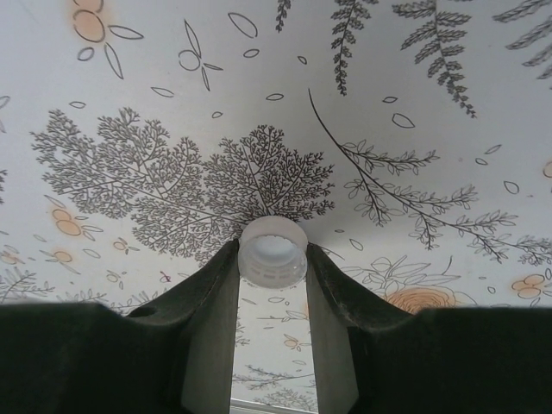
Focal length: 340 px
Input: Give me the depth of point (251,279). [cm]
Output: 14.8cm
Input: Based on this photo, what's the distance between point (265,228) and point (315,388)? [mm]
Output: 162mm
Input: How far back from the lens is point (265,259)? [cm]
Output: 14.6cm
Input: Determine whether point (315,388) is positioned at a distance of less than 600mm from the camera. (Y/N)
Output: Y
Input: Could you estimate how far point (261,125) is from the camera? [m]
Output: 0.119m
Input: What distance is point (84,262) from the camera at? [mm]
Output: 176mm
